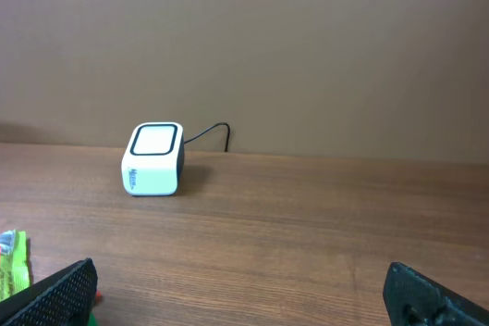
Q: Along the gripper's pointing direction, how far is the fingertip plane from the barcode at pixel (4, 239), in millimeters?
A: About 219 millimeters, forward only.
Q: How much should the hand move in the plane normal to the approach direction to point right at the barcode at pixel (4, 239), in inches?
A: Move the gripper 11 inches left and 6 inches down.
